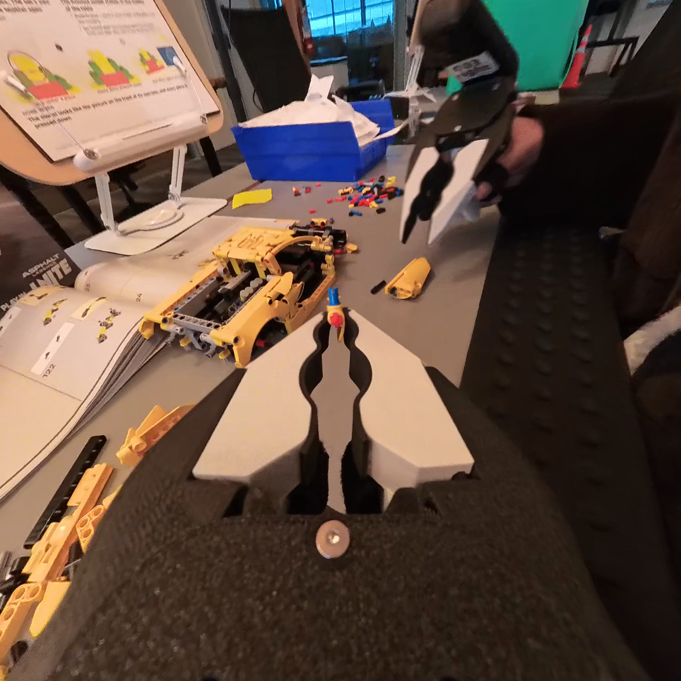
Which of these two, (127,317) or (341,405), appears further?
(127,317)

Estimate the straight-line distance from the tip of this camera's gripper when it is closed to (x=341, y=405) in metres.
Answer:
0.09

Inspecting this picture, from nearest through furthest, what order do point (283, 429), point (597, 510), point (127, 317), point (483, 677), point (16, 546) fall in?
point (483, 677) → point (283, 429) → point (597, 510) → point (16, 546) → point (127, 317)

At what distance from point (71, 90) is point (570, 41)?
55.89 inches

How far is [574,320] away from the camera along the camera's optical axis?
223 millimetres

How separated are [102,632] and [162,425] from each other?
0.20 metres

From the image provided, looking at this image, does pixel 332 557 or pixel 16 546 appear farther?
pixel 16 546

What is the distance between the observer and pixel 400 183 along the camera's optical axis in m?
0.54

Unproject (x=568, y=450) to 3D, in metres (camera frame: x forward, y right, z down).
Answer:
(0.158, 0.126, 0.061)

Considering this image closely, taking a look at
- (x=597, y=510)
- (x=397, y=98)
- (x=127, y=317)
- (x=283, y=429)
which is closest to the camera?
(x=283, y=429)

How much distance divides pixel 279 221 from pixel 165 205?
304 millimetres

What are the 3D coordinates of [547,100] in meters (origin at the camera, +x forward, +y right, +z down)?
(0.903, 0.654, -0.760)

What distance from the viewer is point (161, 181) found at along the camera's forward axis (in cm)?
301.4

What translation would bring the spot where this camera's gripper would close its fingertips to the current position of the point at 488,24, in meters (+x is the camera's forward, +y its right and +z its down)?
(0.075, 0.118, -0.238)

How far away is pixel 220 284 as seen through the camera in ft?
1.00

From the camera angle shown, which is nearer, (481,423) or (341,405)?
(481,423)

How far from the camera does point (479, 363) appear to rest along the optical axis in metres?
0.21

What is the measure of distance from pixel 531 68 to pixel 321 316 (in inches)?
58.02

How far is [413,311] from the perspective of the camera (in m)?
0.28

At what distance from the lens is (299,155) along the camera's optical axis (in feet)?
1.90

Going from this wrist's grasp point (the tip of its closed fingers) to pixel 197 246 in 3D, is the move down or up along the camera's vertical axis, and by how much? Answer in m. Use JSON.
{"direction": "up", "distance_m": 0.132}

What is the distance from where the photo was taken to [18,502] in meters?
0.20

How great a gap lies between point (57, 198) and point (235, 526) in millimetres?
3583

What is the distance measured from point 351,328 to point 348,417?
0.10 metres

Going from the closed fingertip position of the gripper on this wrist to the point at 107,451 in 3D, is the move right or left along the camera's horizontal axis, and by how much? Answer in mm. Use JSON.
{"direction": "left", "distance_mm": 175}

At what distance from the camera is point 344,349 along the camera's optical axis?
259 mm

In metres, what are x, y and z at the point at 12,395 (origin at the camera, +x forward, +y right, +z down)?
(0.257, -0.295, 0.050)
